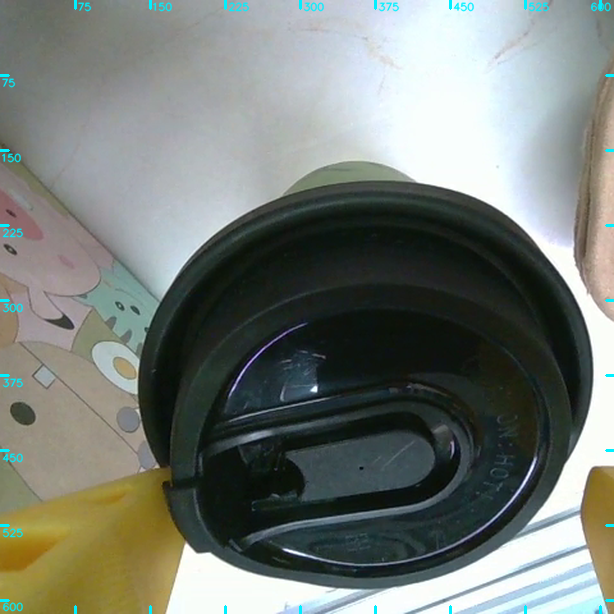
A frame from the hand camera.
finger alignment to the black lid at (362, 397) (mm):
left 4, then up 23
